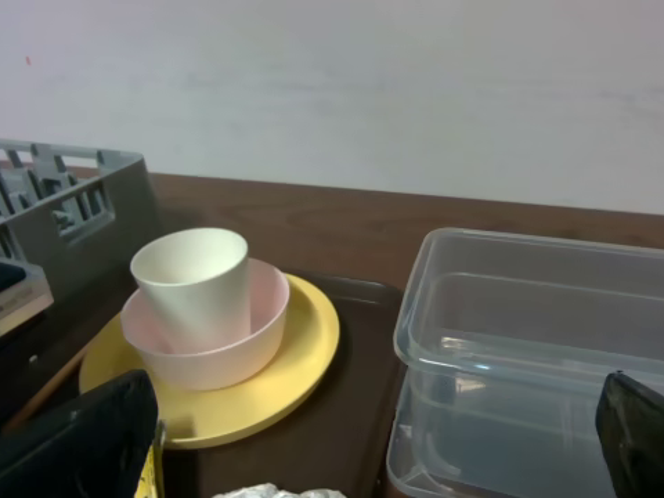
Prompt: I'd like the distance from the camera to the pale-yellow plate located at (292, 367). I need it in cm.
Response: 33.4 cm

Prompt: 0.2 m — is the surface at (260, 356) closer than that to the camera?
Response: nope

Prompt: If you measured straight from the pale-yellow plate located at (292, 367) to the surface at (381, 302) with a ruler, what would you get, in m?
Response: 0.106 m

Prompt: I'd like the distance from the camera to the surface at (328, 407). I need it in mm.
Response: 302 mm

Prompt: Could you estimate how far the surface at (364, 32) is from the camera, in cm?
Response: 53.9 cm

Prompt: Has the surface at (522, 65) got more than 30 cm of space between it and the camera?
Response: yep

